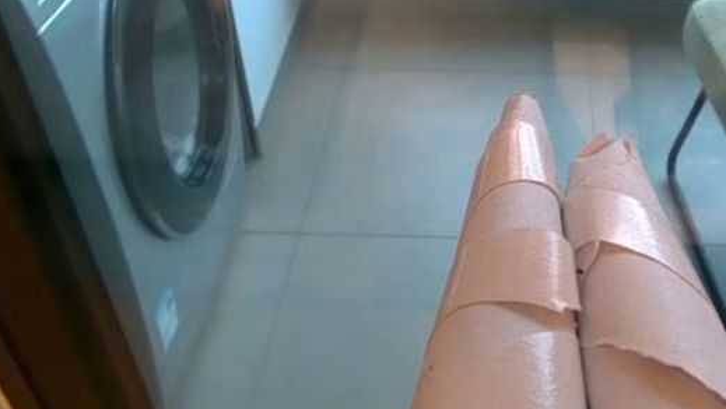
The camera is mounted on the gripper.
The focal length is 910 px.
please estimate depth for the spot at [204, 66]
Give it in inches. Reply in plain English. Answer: The distance from the camera to the spot at [204, 66] is 30.8 inches.
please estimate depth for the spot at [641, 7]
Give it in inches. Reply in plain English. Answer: The distance from the camera to the spot at [641, 7] is 27.8 inches.
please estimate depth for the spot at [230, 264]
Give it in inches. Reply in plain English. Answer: The distance from the camera to the spot at [230, 264] is 36.8 inches.
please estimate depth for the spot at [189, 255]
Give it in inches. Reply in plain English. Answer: The distance from the camera to the spot at [189, 255] is 36.6 inches.
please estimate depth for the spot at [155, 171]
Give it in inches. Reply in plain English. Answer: The distance from the camera to the spot at [155, 171] is 34.0 inches.
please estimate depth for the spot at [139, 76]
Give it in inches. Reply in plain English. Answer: The distance from the camera to the spot at [139, 76] is 31.2 inches.
